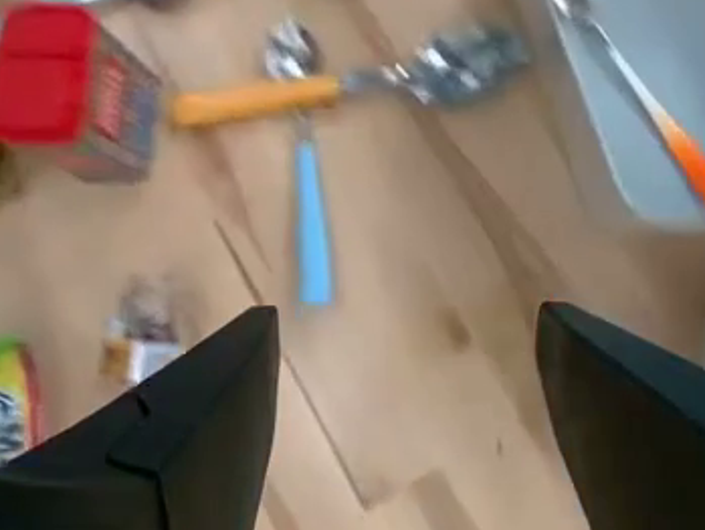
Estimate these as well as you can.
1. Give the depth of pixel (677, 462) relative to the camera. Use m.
0.070
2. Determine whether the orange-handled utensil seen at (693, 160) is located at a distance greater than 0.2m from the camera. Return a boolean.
true
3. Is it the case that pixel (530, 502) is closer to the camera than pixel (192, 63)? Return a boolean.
true
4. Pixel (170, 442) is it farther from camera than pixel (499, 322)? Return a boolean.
false
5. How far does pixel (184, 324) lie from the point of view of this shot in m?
0.348
